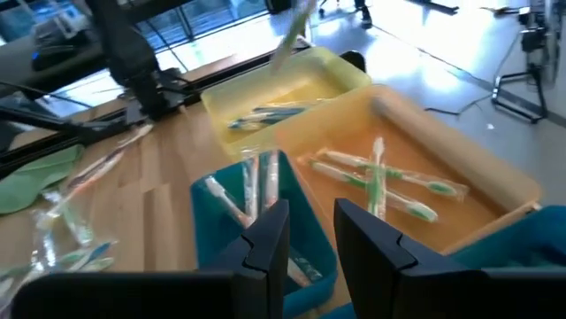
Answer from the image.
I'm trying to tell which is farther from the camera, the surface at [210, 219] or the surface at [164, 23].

surface at [164, 23]

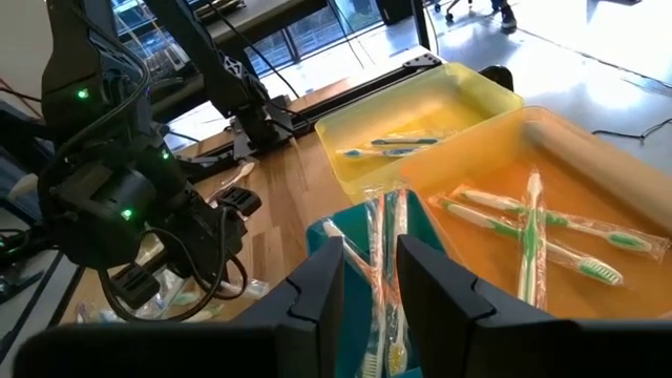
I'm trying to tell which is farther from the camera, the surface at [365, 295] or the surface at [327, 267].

surface at [365, 295]

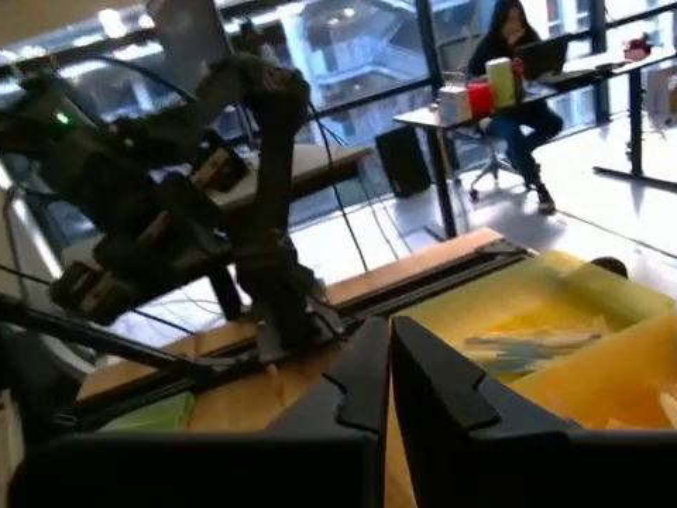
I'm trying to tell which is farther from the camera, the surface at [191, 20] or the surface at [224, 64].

surface at [191, 20]

